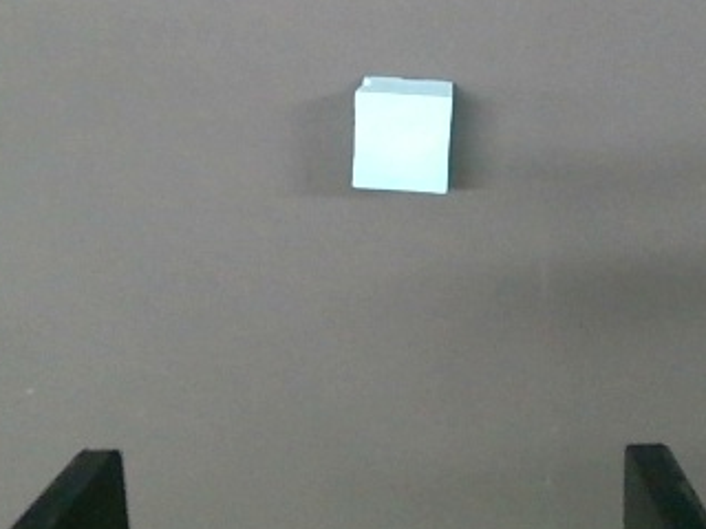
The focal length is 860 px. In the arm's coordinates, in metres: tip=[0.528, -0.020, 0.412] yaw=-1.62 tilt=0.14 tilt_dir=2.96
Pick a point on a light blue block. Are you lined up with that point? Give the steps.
Light blue block: at (404, 113)
Spot straight below the gripper: (426, 144)
Gap right in the picture ≈ -0.013 m
Gap up in the picture ≈ 0.020 m
Picture right, in the arm's axes = (cos(yaw), sin(yaw)) = (cos(-1.62), sin(-1.62)) = (-0.049, -0.999)
Picture up, in the arm's axes = (-sin(yaw), cos(yaw)) = (0.999, -0.049)
Move = gap right * picture right + gap up * picture up = -0.013 * (-0.049, -0.999) + 0.020 * (0.999, -0.049) = (0.021, 0.012) m
Goal = tip + move = (0.528, -0.020) + (0.021, 0.012) = (0.549, -0.008) m
Distance to move = sqrt(0.021^2 + 0.012^2) = 0.024 m
Lined up (within 0.02 m)? 0.024 >= 0.02, so no
